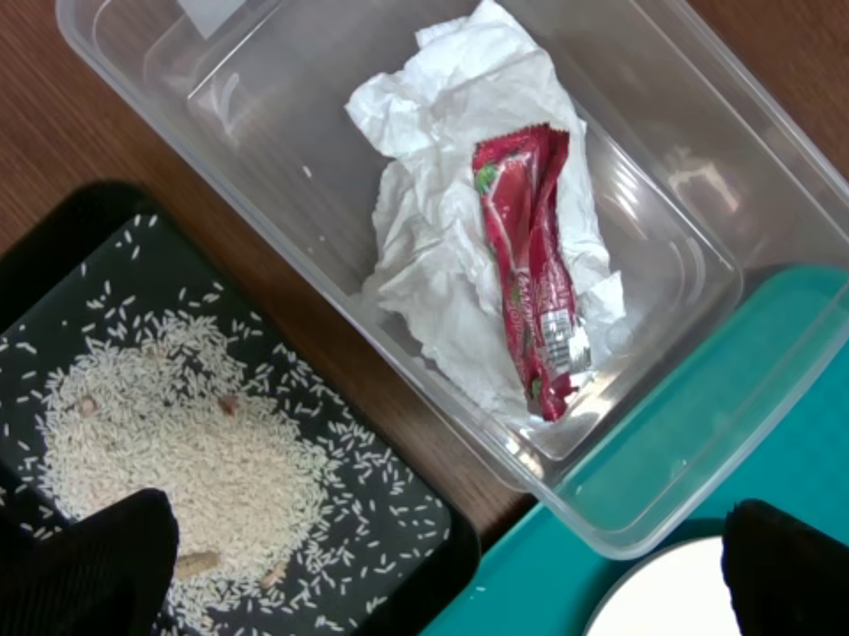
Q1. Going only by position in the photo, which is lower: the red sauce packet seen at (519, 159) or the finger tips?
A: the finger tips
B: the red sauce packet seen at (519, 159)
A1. A

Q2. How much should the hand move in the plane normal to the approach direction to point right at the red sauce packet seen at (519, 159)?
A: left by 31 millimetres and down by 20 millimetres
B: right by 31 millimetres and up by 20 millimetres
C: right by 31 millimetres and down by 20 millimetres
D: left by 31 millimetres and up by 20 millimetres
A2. B

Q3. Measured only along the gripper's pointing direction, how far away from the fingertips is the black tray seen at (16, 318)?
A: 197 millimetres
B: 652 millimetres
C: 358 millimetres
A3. A

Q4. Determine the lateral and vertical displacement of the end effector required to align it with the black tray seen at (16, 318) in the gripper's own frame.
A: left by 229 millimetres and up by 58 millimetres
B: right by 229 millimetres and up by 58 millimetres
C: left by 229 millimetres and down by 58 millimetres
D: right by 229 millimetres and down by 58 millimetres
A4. C

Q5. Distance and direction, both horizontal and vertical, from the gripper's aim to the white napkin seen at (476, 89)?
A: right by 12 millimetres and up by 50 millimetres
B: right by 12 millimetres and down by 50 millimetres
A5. A

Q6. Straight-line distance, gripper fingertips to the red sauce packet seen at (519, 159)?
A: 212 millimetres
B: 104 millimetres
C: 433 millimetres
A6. A

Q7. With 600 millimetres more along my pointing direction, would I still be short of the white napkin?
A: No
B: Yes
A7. A

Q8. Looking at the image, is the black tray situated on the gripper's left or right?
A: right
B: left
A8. B

